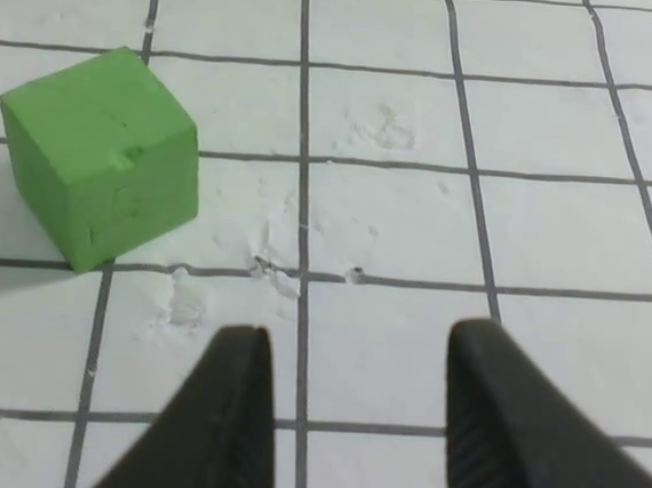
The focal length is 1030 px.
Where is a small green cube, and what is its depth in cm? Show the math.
Location: (97, 126)
Edges: (63, 70), (148, 240)
Span in the image = sqrt((148 - 63)^2 + (240 - 70)^2) = 190 px
Physical span: about 4.6 cm
Depth = focal length * physical span / span in the image = 1030 * 4.6 / 190 = 24.9 cm
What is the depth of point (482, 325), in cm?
11.4
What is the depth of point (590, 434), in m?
0.09
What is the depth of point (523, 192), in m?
0.29
